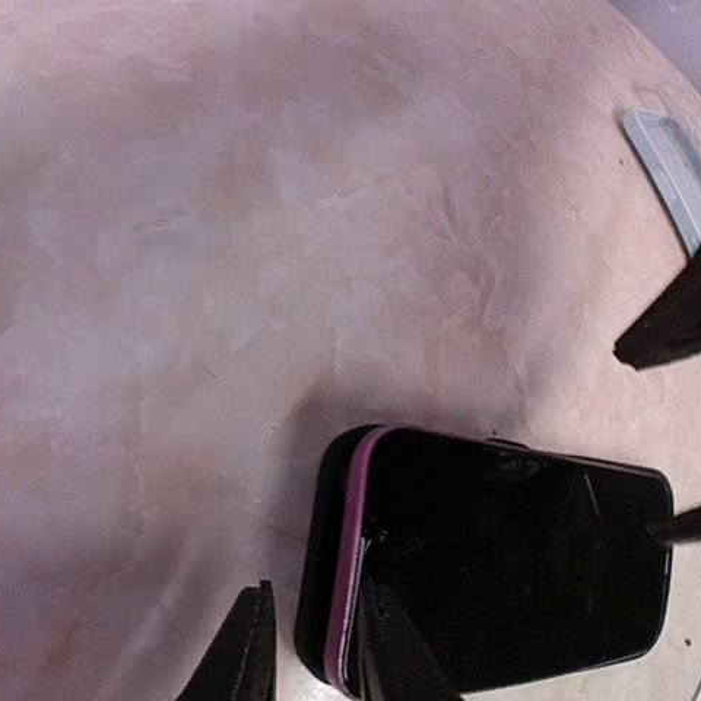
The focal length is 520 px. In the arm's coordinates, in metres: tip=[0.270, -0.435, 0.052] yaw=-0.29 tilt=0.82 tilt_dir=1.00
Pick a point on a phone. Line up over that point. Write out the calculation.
Phone: at (527, 570)
Spot straight below the gripper: (273, 582)
Error right in the image ≈ 0.074 m
Error up in the image ≈ -0.002 m
Image right, in the arm's axes = (cos(yaw), sin(yaw)) = (cos(-0.29), sin(-0.29)) = (0.958, -0.286)
Image up, in the arm's axes = (-sin(yaw), cos(yaw)) = (0.286, 0.958)
Move = error right * image right + error up * image up = 0.074 * (0.958, -0.286) + (-0.002) * (0.286, 0.958) = (0.070, -0.023) m
Goal = tip + move = (0.270, -0.435) + (0.070, -0.023) = (0.340, -0.458) m
Length of the move = sqrt(0.070^2 + (-0.023)^2) = 0.074 m
Lined up to begin with (within 0.02 m)? 0.074 >= 0.02, so no
